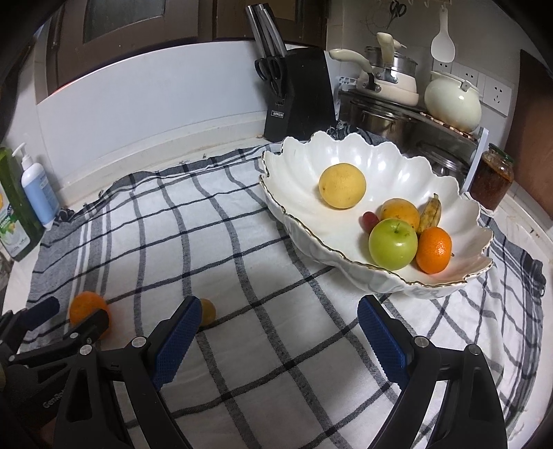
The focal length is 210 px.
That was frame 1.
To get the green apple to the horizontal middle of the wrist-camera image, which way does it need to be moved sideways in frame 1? Left.
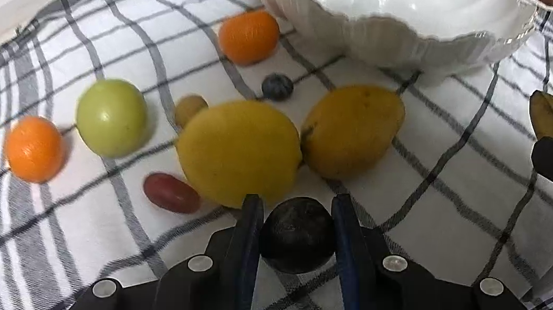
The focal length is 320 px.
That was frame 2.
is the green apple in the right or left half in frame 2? Left.
